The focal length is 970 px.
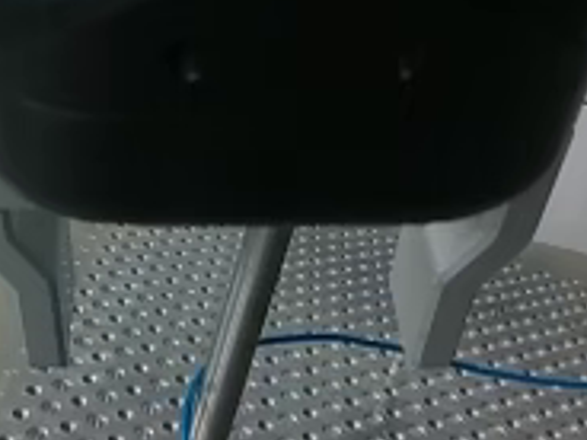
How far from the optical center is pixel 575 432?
19.49 inches

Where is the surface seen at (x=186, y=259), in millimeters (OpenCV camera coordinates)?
(-61, 23, 556)

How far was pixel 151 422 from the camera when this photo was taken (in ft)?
1.303

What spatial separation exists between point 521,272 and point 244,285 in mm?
469

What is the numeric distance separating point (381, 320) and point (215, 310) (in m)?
0.101

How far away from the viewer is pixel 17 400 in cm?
38.4

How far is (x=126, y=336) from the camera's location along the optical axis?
0.457m

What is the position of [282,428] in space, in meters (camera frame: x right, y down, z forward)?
(-0.004, 0.091, 0.421)

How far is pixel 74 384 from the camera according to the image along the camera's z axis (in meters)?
0.406

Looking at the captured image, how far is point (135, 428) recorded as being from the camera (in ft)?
1.277

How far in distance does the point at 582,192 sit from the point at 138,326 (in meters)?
0.850

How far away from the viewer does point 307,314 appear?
53.5cm

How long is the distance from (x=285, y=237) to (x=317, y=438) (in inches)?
7.93

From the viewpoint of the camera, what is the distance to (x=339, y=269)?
23.78 inches

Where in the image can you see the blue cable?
(502,374)
